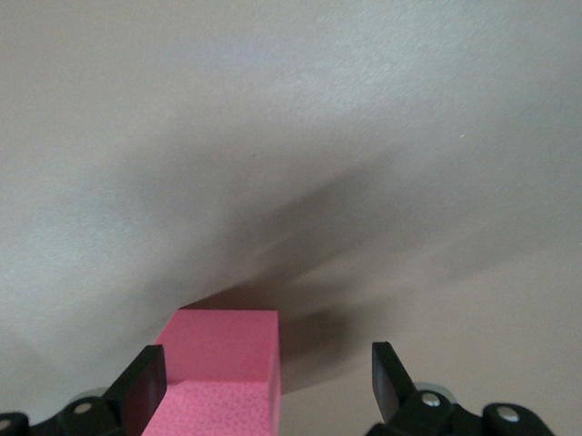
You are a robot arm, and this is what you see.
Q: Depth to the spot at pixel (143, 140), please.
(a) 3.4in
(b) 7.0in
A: (b)
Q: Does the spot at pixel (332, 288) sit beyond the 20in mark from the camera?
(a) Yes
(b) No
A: (b)
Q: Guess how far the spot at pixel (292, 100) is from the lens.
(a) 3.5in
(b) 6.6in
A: (b)
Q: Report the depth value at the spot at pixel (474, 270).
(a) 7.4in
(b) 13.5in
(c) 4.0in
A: (a)
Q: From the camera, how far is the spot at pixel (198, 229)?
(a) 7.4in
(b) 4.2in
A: (a)
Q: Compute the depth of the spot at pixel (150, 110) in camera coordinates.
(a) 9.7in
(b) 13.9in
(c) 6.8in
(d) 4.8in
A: (c)
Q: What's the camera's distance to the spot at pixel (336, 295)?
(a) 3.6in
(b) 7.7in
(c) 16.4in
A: (b)
